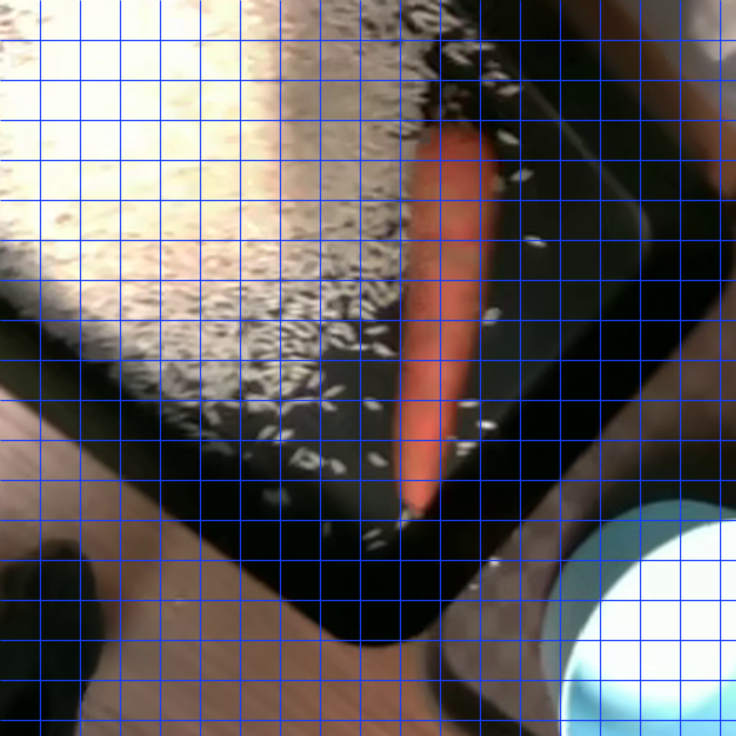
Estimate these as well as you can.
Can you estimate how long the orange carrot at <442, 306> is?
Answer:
Approximately 12.7 centimetres
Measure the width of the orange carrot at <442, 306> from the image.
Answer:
Approximately 2.4 centimetres
